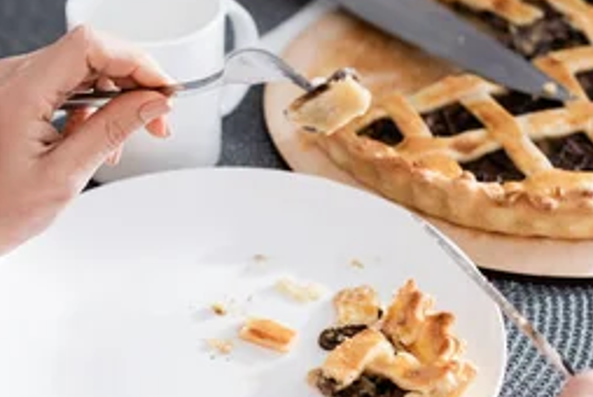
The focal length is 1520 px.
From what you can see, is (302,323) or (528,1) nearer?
(302,323)

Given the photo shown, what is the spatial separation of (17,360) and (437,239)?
304 millimetres

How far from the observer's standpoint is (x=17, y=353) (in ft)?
3.32

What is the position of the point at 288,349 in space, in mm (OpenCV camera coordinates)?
(-5, 101, 1020)

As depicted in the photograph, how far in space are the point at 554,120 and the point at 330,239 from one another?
23 centimetres

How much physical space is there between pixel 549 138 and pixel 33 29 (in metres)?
0.49

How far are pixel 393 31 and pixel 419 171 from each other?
206 millimetres

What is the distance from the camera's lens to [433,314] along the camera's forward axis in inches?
39.6

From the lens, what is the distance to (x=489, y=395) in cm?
96

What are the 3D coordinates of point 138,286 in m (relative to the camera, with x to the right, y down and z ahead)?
(-0.11, 0.06, 1.08)

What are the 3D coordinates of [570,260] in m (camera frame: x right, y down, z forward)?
(0.20, 0.05, 1.12)

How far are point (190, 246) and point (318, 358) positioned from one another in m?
0.15

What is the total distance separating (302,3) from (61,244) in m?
0.41

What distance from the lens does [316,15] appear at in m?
1.40

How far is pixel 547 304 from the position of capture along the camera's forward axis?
3.58ft

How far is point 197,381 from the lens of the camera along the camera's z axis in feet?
3.28

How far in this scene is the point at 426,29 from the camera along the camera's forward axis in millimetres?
1308

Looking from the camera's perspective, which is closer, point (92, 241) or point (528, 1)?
point (92, 241)

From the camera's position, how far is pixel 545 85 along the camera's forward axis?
1256 millimetres

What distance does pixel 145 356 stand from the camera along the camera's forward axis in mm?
1019
